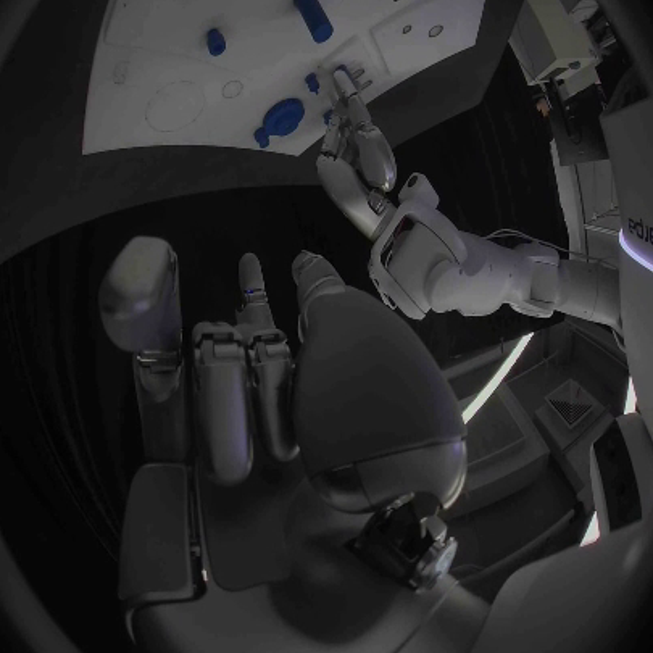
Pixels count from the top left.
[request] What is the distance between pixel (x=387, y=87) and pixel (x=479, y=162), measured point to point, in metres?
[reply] 1.229 metres
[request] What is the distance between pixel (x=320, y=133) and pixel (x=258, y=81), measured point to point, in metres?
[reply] 0.211 metres
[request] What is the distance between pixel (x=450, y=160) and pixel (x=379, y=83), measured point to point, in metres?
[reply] 1.173 metres
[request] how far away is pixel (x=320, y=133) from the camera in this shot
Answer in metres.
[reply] 0.349 metres
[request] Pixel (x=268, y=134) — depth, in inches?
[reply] 10.1 inches
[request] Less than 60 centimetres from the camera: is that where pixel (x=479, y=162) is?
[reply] nope
